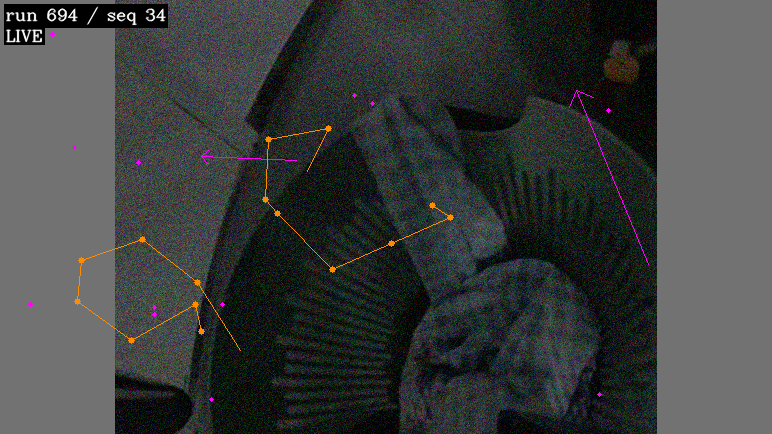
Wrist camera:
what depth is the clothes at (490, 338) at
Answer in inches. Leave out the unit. 10.9
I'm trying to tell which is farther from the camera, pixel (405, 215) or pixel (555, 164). pixel (405, 215)
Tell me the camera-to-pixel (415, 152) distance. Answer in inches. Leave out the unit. 9.9
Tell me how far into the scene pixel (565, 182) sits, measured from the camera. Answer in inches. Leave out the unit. 7.9
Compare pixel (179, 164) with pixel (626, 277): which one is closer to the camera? pixel (626, 277)
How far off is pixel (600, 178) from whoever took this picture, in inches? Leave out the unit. 6.2
